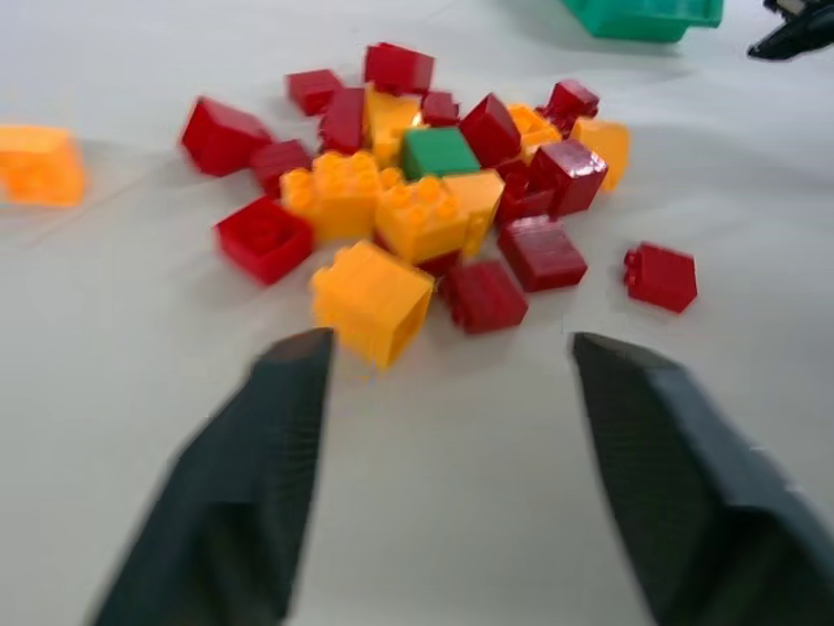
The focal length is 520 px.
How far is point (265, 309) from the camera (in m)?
0.225
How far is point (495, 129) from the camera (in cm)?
27.3
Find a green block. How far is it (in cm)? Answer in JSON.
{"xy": [433, 150], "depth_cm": 25.6}
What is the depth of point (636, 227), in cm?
27.8
